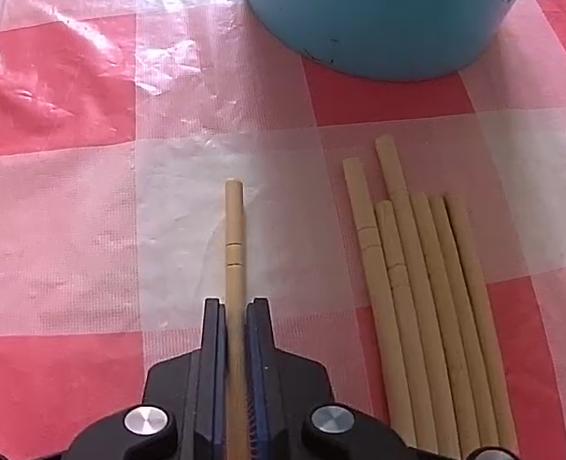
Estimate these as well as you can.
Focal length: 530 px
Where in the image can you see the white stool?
not in the image
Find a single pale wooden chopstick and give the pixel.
<233, 234>
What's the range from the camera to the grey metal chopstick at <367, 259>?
no grey metal chopstick in view
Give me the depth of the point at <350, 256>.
142 mm
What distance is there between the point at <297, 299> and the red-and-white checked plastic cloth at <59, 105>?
95 mm
